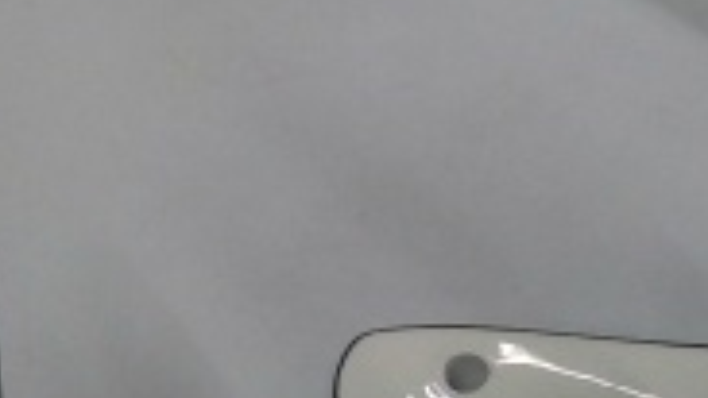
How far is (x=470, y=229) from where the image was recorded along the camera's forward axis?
14.5cm

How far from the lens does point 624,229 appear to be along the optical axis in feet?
0.47

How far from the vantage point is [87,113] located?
16.5 centimetres

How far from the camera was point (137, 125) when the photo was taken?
0.532 feet

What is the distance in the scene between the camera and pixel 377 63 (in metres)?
0.17

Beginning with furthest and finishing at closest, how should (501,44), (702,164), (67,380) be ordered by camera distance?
(501,44), (702,164), (67,380)

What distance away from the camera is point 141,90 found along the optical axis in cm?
16.8

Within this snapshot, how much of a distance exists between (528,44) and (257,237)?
2.71 inches

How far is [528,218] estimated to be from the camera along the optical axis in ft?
0.48

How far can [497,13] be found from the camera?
0.18 metres

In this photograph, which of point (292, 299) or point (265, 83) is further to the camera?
point (265, 83)

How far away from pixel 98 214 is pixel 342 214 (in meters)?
0.04

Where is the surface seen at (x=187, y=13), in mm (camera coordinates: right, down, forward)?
(-36, -40, 181)

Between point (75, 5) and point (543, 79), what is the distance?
10.2cm

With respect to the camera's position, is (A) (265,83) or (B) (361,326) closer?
(B) (361,326)

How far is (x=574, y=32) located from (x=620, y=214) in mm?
45

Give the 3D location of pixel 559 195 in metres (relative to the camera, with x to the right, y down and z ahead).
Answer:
(0.035, -0.001, 0.149)

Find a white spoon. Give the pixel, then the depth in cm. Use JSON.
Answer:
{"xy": [570, 388], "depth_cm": 11.6}
